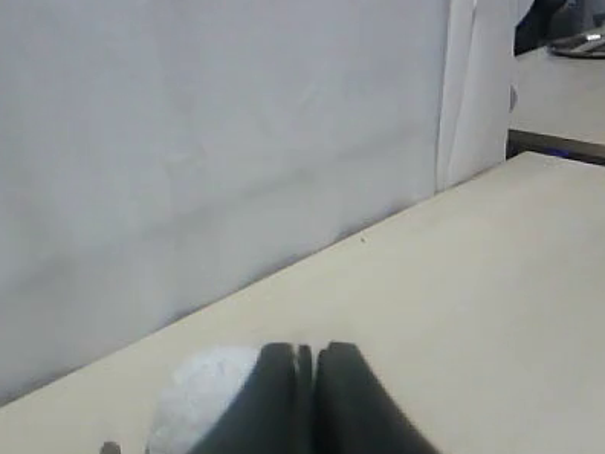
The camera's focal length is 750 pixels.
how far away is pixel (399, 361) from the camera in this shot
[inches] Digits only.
30.1

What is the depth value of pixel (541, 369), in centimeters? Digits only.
72.7

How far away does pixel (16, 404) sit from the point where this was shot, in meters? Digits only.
0.765

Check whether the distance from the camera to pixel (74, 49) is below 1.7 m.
Yes

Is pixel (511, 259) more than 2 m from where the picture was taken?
No

